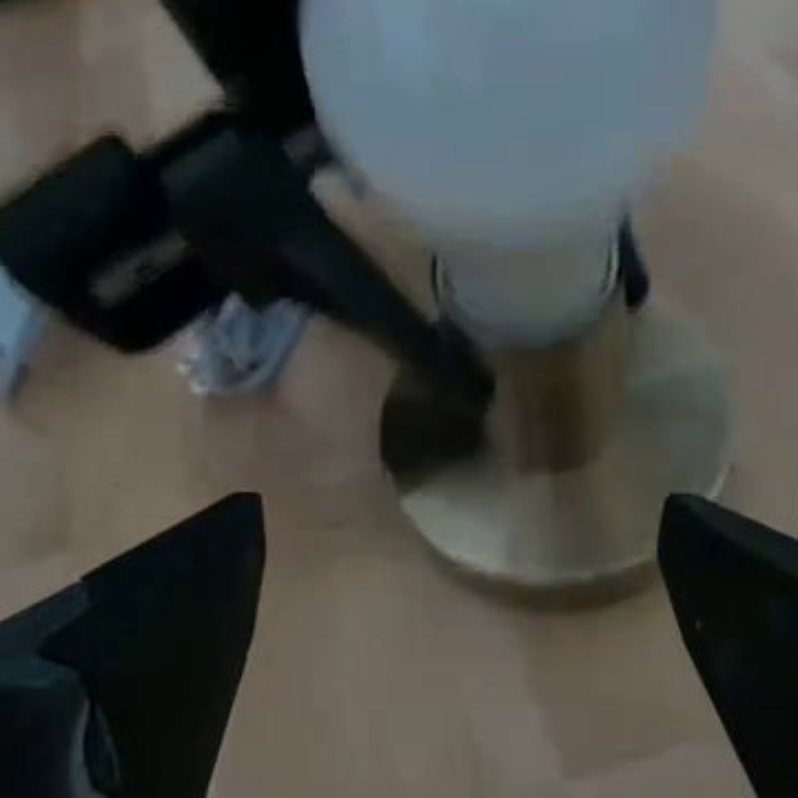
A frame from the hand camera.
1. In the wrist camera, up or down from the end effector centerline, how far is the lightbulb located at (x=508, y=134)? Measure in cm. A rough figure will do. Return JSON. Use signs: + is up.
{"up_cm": 6}
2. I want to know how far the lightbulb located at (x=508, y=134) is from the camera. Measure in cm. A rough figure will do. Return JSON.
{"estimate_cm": 10}
